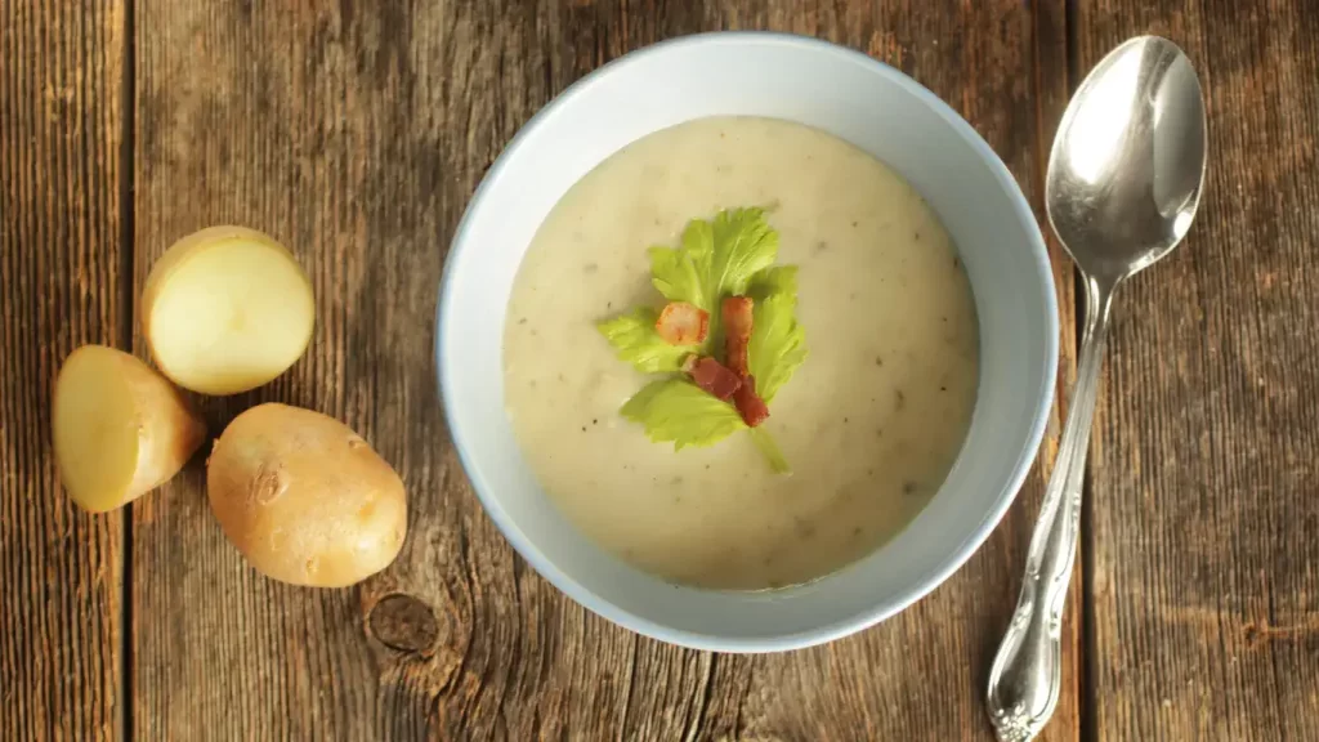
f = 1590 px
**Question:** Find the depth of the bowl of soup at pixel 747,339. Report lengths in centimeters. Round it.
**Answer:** 41 centimetres.

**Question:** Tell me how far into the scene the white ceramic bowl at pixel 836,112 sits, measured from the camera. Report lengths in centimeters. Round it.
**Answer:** 41 centimetres.

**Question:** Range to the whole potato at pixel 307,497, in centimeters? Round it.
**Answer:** 42 centimetres.

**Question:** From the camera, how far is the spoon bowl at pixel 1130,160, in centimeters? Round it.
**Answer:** 45 centimetres.

